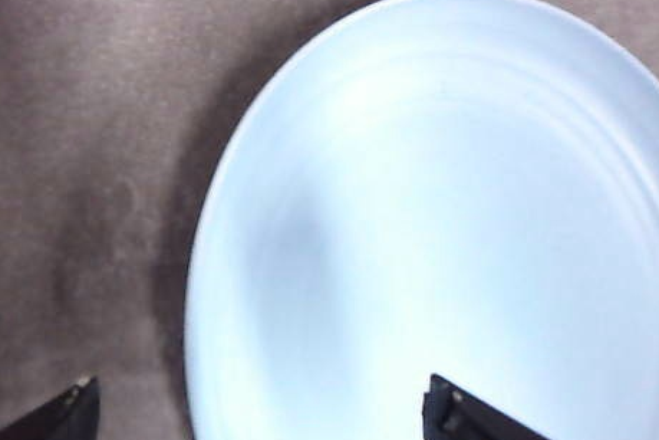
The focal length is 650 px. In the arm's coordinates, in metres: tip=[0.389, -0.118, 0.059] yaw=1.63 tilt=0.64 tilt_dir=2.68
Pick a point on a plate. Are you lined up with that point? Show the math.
Plate: at (460, 193)
Spot straight below the gripper: (208, 398)
Error right in the picture ≈ 0.087 m
Error up in the picture ≈ 0.065 m
Picture right, in the arm's axes = (cos(yaw), sin(yaw)) = (cos(1.63), sin(1.63)) = (-0.059, 0.998)
Picture up, in the arm's axes = (-sin(yaw), cos(yaw)) = (-0.998, -0.059)
Move = error right * picture right + error up * picture up = 0.087 * (-0.059, 0.998) + 0.065 * (-0.998, -0.059) = (-0.070, 0.083) m
Goal = tip + move = (0.389, -0.118) + (-0.070, 0.083) = (0.319, -0.035) m
Distance to move = sqrt((-0.070)^2 + 0.083^2) = 0.109 m
Lined up (within 0.02 m)? 0.109 >= 0.02, so no
